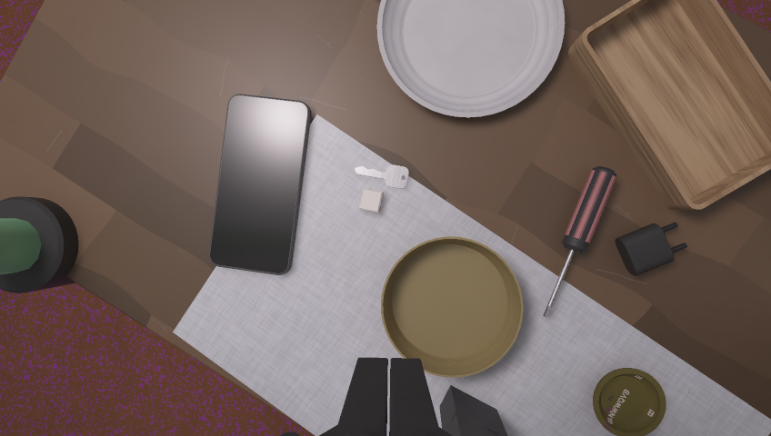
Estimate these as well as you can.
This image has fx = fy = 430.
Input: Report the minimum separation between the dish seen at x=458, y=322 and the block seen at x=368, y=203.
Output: about 4.5 cm
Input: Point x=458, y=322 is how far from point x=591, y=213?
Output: about 14.5 cm
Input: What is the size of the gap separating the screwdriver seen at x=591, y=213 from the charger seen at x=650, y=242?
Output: about 2.1 cm
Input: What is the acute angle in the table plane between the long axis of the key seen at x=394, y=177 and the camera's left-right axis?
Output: about 11 degrees
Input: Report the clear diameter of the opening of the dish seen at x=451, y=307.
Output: about 11.3 cm
